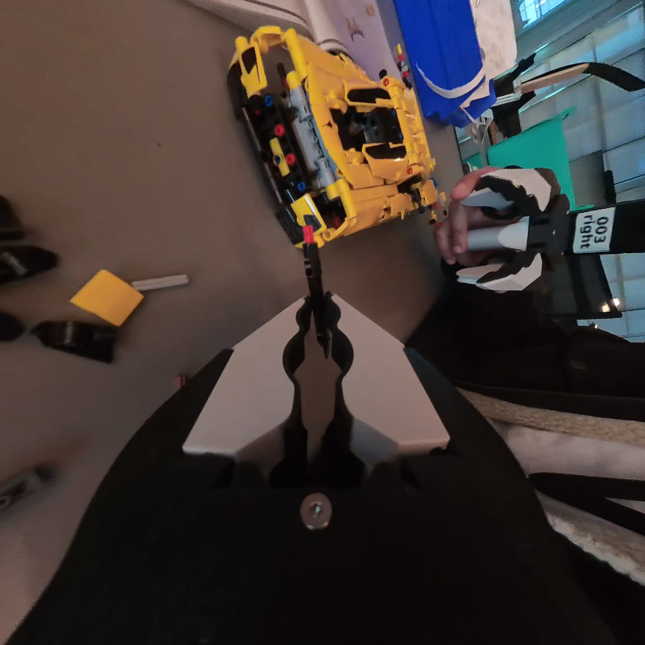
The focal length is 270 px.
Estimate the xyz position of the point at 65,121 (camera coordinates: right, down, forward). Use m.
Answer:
(-0.101, -0.079, 0.106)

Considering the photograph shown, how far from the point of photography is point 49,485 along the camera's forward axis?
0.292ft

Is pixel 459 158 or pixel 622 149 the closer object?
pixel 459 158

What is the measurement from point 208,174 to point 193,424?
0.138 m

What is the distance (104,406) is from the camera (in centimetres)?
10.3

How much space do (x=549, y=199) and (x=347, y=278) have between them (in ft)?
0.645

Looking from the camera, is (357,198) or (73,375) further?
(357,198)

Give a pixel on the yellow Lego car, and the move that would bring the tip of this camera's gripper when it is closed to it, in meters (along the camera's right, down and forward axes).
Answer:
[342, 139], offset (0.012, -0.098, 0.015)

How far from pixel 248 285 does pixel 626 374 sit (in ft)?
1.385

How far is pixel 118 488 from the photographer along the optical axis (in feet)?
0.185

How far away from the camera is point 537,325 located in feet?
1.366

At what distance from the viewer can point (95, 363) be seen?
0.336ft

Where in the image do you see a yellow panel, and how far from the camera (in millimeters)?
(106, 296), 104 millimeters

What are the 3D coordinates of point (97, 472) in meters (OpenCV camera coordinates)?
(-0.082, 0.054, 0.098)

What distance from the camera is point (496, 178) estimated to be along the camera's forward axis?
199 mm

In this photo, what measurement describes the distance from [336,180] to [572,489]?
0.333 metres

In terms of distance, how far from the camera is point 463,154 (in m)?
0.824

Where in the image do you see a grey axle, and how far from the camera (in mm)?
(160,282), 120 mm

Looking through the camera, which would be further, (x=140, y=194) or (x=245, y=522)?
(x=140, y=194)

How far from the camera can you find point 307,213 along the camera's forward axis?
0.170 metres
